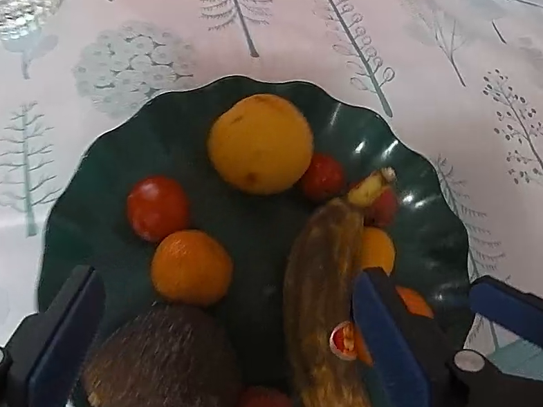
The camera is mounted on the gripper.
Which way does the dark green scalloped plate @ (162,137) travel if it's shoved outward, away from the photo's middle, right or left? Answer: left
In Hebrew reading order, which of the avocado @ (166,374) or the round yellow fruit @ (259,144) would be read first? Answer: the round yellow fruit
From the viewpoint of someone facing the lens, which side is the round yellow fruit @ (259,144) on when compared to the avocado, right or left? Answer: left
